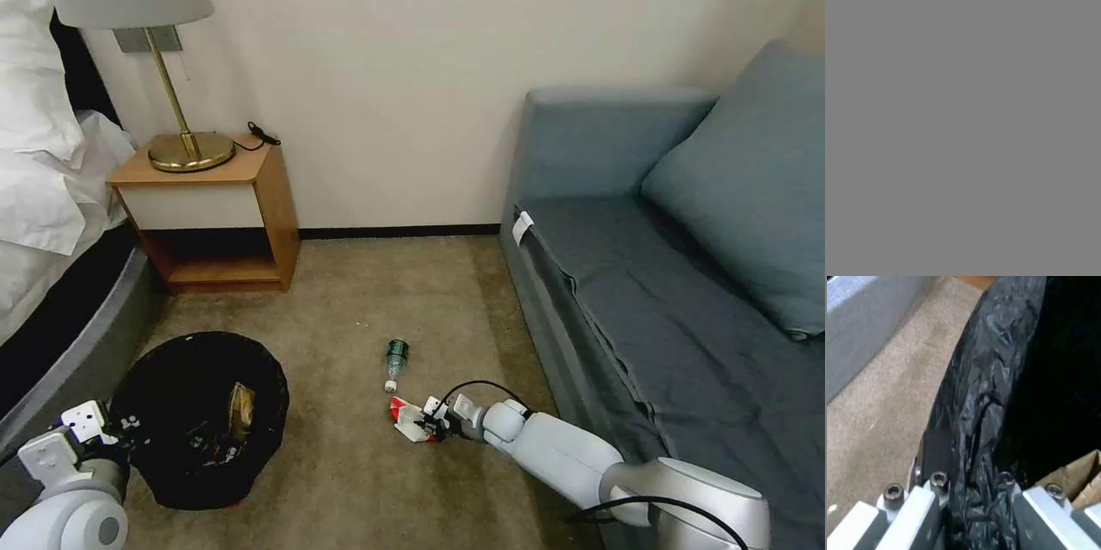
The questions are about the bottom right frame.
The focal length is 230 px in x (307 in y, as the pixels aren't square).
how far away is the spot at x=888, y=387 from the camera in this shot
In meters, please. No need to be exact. The camera is 0.55 meters from the spot at x=888, y=387.
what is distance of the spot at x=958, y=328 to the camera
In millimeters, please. It's 696 millimeters away.
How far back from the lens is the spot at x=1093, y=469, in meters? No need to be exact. Maybe 0.23 meters.
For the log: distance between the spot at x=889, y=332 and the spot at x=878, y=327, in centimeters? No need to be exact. roughly 5 centimeters
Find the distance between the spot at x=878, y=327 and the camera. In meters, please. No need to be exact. About 0.55 meters from the camera.
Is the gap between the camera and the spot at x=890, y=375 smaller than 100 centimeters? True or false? True
